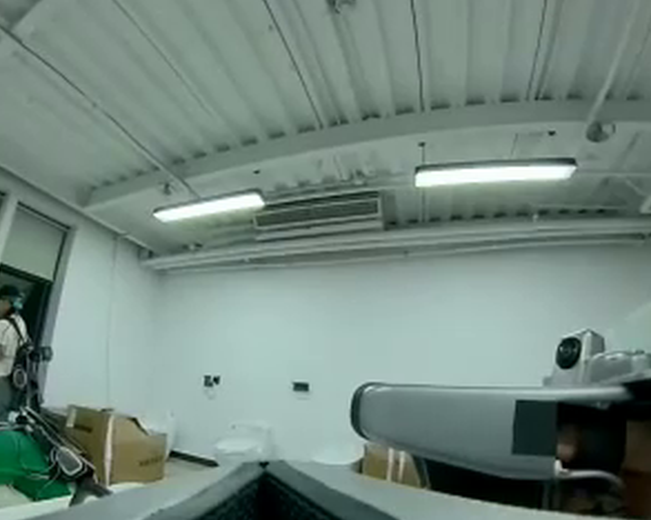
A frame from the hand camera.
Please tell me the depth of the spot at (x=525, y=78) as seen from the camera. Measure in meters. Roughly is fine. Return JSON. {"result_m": 2.1}
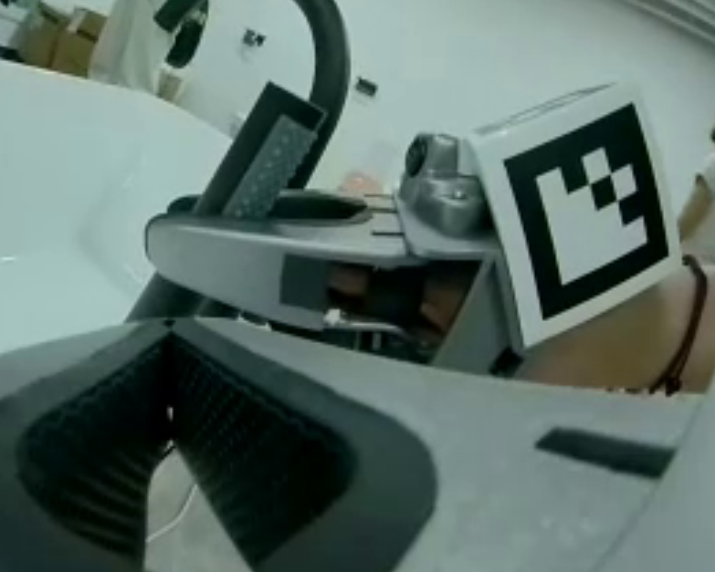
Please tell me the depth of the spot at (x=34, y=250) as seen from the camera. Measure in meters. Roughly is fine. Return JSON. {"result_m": 0.9}
